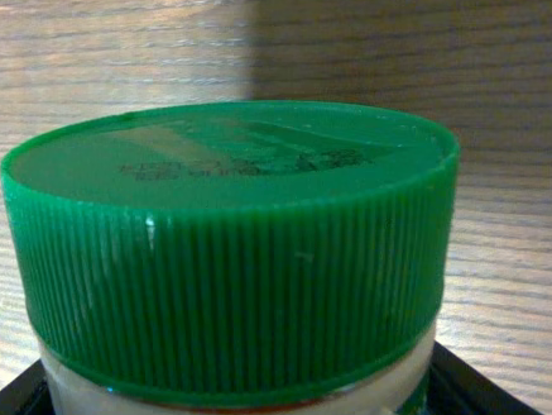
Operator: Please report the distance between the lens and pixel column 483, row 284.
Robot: 13.9 centimeters.
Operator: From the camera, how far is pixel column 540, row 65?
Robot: 11.9 centimeters.
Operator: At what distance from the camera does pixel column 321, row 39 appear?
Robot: 12.5 centimeters.
